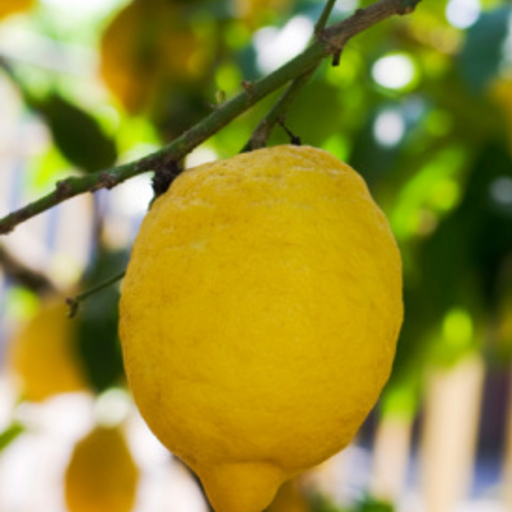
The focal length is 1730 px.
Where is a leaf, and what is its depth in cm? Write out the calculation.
Pixel: (101, 324)
Edges: (99, 391), (103, 253)
Span in pixels = sqrt((103 - 99)^2 + (391 - 253)^2) = 138 px
Physical span: about 7.9 cm
Distance = focal length * physical span / span in pixels = 1730 * 7.9 / 138 = 99.0 cm
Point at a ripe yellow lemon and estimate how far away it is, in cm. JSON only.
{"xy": [262, 318], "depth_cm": 55.8}
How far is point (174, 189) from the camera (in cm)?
58.3
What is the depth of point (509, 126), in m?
1.084
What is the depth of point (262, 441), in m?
0.564
